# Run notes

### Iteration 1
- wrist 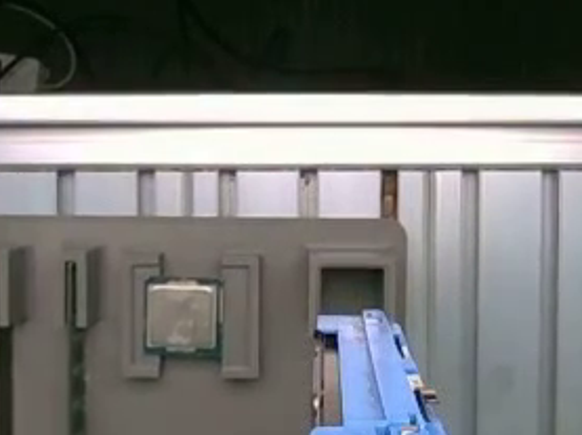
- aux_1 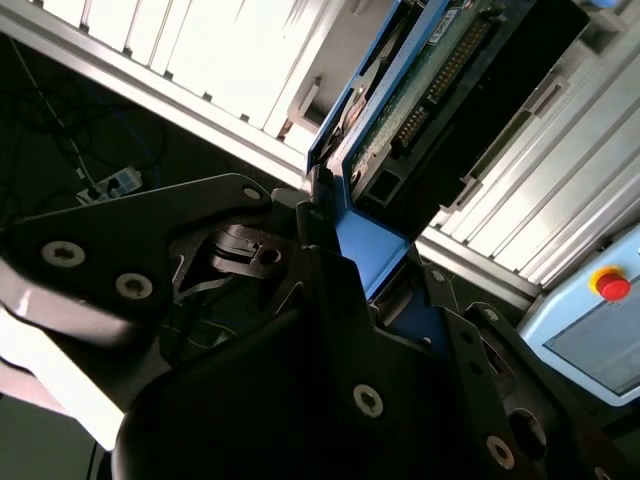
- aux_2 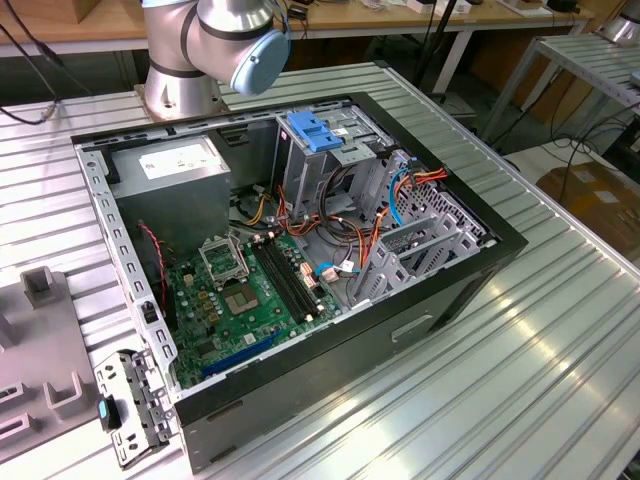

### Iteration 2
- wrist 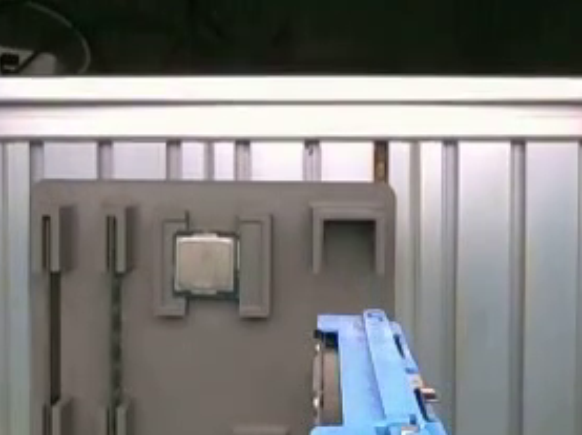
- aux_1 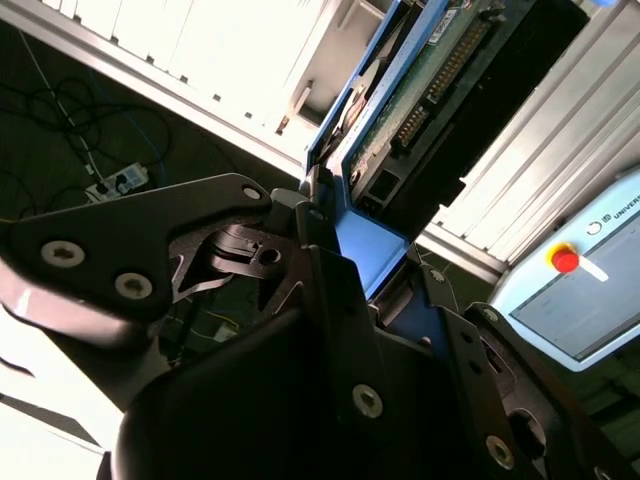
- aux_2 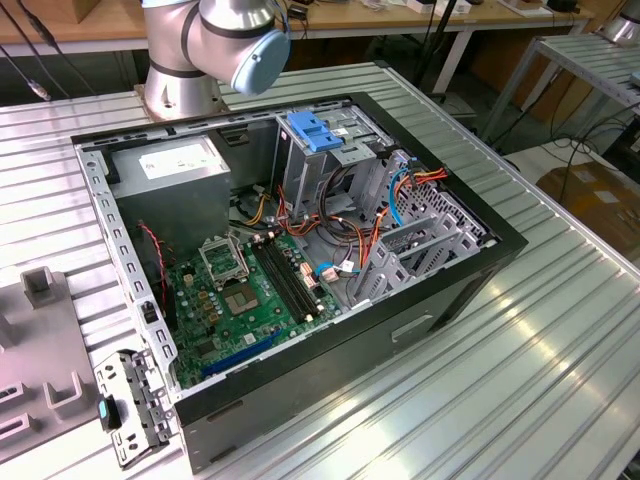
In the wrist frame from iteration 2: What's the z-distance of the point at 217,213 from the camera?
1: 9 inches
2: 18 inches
2
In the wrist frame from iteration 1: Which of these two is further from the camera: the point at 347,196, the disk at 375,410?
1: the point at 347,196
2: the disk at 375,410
1
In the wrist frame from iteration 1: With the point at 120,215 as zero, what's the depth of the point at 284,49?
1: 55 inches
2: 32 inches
2
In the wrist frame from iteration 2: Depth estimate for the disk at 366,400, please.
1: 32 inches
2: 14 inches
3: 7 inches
3
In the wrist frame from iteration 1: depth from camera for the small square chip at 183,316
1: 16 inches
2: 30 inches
1
